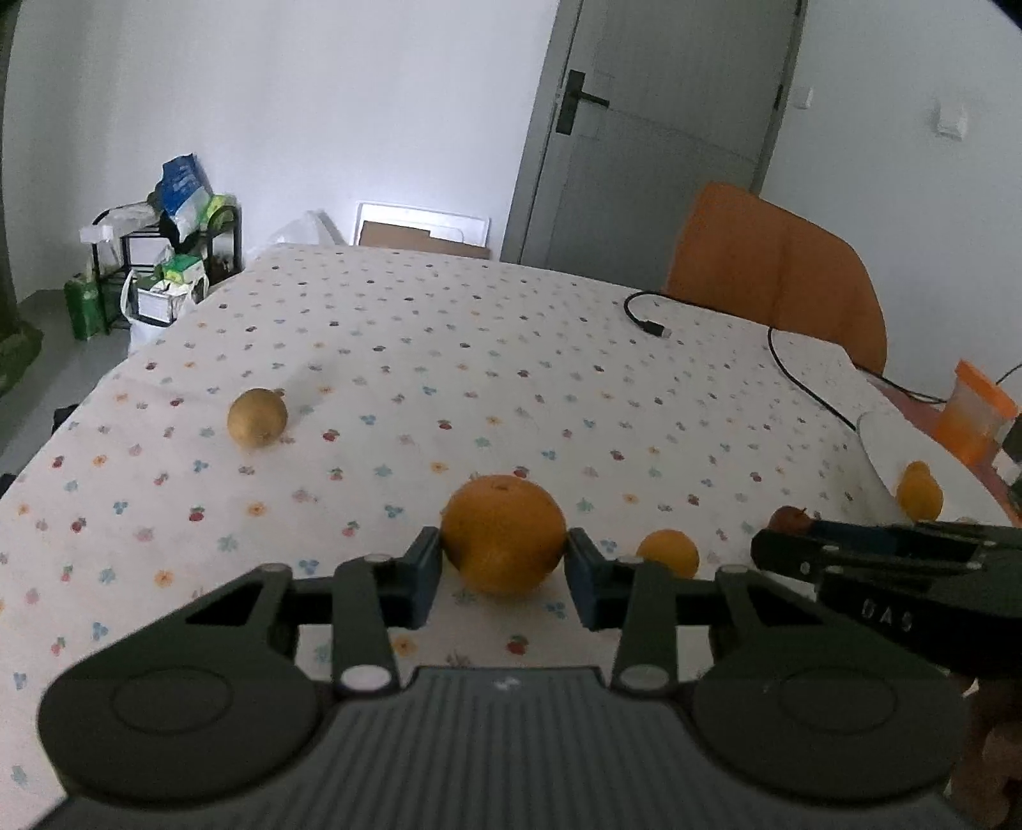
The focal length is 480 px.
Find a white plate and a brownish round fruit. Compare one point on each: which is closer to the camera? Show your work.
White plate: pixel (892, 442), depth ≈ 28.5 cm
Brownish round fruit: pixel (502, 528), depth ≈ 13.9 cm
Comparison: 13.9 < 28.5
Closer: brownish round fruit
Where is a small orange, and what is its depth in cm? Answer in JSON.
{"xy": [672, 548], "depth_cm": 16.7}
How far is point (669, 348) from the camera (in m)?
0.376
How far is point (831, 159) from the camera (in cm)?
104.4
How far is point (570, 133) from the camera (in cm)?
134.7
